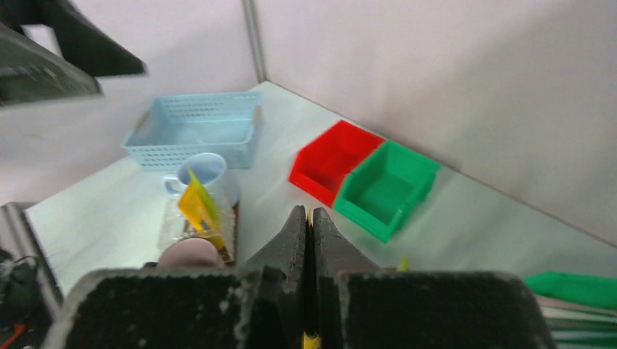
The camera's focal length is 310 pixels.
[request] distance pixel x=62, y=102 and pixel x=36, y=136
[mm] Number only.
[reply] 90
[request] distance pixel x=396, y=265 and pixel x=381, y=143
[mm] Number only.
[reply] 249
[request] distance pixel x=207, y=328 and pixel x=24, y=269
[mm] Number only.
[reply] 745
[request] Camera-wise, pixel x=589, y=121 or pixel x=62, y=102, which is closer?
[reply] pixel x=589, y=121
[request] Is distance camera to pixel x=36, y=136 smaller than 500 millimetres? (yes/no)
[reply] no
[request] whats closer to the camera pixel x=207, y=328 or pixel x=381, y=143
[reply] pixel x=207, y=328
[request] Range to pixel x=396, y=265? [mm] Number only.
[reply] 530
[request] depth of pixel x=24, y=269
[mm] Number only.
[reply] 557
